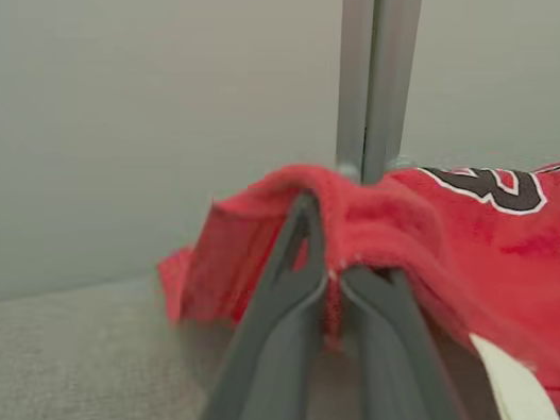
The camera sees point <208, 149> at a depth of 50.4 cm.
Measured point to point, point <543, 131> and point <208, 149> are 37.5 cm apart.
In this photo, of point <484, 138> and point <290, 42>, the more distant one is point <484, 138>.
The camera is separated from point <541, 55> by 51.3 cm.
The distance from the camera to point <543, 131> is 56.7 cm.
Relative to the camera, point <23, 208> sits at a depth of 50.6 cm.
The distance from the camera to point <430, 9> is 46.6 cm.
